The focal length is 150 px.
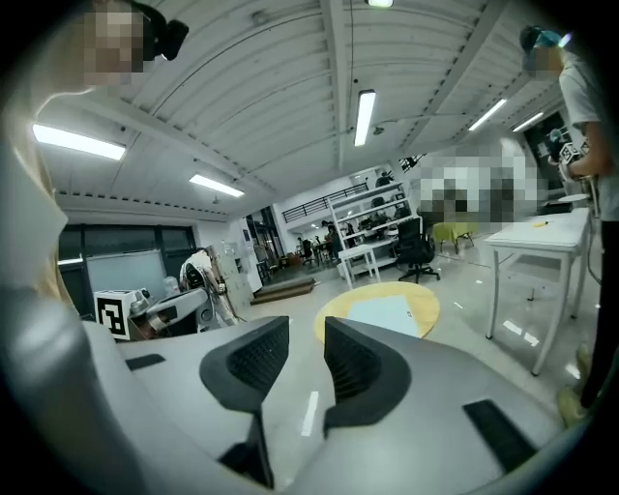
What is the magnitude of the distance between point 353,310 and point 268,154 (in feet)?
10.358

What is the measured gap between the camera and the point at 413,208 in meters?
3.602

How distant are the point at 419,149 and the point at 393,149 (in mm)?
892

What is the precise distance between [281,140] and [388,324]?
120.96 inches

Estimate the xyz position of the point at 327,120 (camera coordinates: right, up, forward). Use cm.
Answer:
(33.6, 224.8, 212.3)

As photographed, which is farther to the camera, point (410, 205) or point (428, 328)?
point (410, 205)

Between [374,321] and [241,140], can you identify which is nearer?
[374,321]

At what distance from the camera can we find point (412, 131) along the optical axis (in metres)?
2.751

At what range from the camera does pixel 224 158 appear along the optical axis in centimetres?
226.9

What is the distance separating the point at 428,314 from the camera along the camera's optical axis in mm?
448

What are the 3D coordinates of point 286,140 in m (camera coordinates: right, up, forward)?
(-0.413, 2.014, 2.419)

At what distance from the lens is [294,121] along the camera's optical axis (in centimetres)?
197.8

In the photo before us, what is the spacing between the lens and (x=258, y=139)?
7.080 ft

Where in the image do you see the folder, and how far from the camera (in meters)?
[387, 312], 0.493 meters

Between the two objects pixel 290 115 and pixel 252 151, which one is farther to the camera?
pixel 252 151

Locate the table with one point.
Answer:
(429, 298)

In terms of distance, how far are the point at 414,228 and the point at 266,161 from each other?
135.40 inches

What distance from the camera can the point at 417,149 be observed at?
3433mm

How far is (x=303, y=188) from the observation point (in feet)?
14.569
